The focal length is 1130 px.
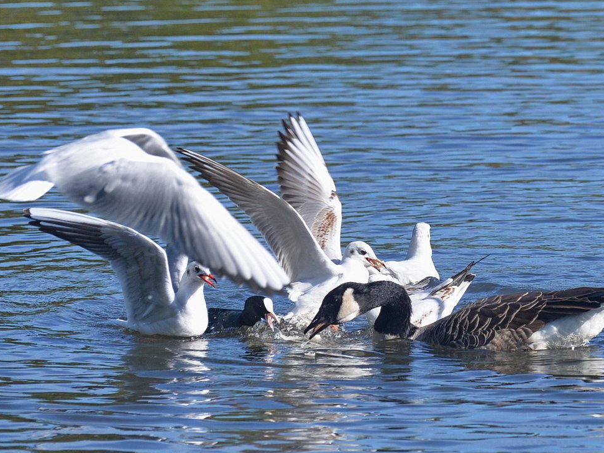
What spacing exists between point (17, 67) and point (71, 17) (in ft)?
16.9

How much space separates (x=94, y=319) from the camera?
10.7 meters

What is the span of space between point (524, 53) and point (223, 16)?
8.07 meters

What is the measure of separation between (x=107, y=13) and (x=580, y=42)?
11397 millimetres

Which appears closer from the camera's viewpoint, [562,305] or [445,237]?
[562,305]

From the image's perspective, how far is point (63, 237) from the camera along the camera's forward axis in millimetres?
9676

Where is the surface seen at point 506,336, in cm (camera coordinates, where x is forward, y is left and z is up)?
(956, -174, -93)

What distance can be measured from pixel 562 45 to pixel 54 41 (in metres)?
10.9

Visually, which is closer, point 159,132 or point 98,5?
point 159,132

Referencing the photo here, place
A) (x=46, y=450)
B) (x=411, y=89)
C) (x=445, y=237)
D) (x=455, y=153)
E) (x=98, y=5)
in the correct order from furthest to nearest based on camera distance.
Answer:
1. (x=98, y=5)
2. (x=411, y=89)
3. (x=455, y=153)
4. (x=445, y=237)
5. (x=46, y=450)

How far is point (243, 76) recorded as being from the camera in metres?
21.3

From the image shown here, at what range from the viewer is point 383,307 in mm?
10302

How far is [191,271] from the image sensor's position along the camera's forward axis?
10008 millimetres

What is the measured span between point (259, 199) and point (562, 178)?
581 centimetres

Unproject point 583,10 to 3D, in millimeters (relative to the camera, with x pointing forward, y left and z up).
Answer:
(27628, -6904, 5294)

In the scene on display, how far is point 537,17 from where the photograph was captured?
2681 centimetres

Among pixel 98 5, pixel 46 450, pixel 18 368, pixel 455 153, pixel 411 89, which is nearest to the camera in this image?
pixel 46 450

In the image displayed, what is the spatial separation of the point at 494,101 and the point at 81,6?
1350 cm

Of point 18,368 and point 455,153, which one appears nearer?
point 18,368

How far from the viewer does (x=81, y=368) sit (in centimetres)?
903

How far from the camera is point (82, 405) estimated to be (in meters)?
8.05

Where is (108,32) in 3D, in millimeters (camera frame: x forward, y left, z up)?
(25486, 4387, 4394)

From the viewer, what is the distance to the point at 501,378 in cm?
867
